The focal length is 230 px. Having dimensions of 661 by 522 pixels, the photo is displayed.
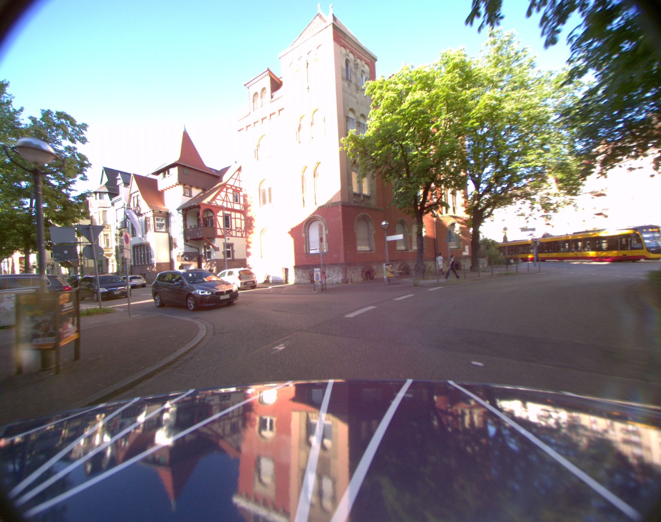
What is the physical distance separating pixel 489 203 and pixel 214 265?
2880 cm

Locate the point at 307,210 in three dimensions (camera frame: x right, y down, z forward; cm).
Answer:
(-172, -376, 1633)

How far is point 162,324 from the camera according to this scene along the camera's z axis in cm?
748

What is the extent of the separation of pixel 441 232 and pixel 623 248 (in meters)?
18.2

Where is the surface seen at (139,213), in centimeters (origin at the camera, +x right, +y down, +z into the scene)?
(-2437, -637, 2940)

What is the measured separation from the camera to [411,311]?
287 inches

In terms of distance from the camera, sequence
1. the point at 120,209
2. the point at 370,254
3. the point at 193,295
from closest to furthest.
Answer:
the point at 193,295 < the point at 370,254 < the point at 120,209

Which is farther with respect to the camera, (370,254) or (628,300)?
(370,254)

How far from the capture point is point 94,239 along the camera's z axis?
913 cm

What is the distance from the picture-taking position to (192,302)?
870cm

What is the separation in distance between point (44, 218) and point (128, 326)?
15.4 m

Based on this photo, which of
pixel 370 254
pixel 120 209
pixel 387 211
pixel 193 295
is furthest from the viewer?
pixel 120 209

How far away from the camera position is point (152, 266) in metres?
28.6

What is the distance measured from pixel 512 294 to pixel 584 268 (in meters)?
19.2

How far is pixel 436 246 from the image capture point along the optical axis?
2123 centimetres

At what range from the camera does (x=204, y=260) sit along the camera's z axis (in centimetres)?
2903

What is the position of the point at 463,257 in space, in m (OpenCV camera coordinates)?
(12.60, -0.61, 22.26)

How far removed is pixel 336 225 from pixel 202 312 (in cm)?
926

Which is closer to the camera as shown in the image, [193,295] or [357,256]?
[193,295]

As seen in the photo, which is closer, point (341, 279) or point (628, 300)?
point (628, 300)

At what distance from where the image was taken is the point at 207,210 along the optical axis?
2833cm

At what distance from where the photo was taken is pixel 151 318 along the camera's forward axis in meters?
8.26

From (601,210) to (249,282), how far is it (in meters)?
59.4
